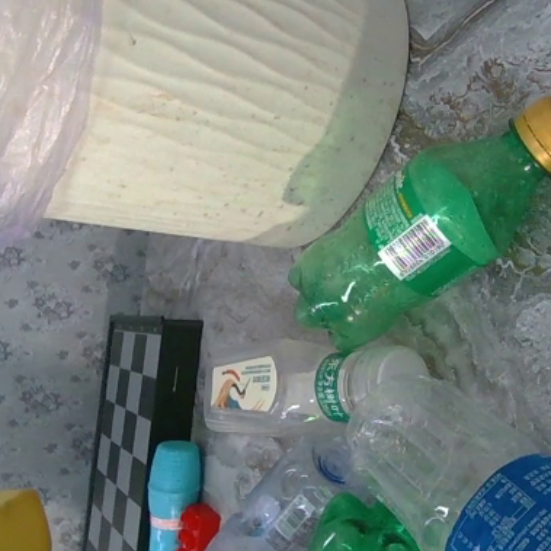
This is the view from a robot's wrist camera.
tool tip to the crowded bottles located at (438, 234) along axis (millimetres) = 165
